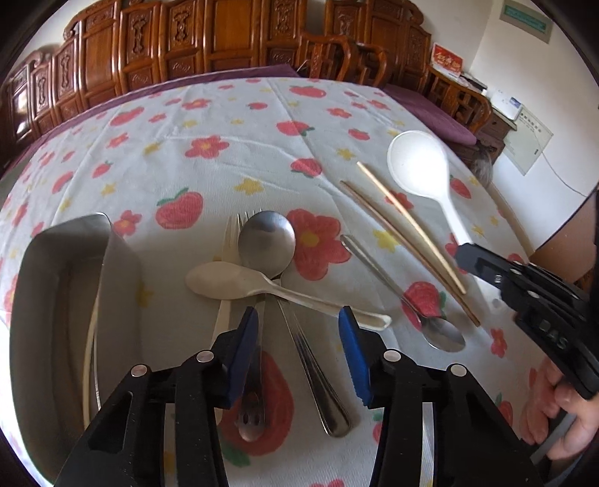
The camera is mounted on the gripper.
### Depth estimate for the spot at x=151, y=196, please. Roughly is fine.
Approximately 0.20 m.

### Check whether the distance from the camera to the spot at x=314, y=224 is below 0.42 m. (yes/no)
Yes.

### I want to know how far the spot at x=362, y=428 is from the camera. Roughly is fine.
Approximately 0.12 m.

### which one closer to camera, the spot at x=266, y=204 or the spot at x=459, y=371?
The spot at x=459, y=371.

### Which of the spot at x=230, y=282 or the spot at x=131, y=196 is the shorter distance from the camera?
The spot at x=230, y=282.

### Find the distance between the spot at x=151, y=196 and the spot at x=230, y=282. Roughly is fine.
Approximately 0.14 m.

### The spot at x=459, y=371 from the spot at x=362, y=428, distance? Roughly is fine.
Approximately 0.10 m.

